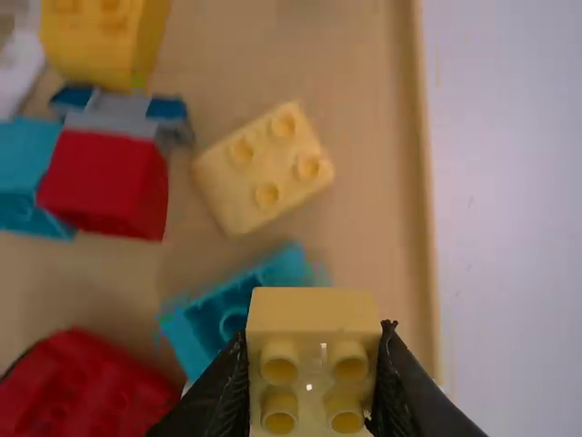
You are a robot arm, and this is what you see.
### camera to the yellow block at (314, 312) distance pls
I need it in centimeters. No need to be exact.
9

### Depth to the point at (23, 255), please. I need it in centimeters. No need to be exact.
15

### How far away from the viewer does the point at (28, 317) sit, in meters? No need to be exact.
0.15

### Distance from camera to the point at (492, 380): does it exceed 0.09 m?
Yes

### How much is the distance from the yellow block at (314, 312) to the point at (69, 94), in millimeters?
117

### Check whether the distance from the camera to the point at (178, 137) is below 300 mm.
Yes

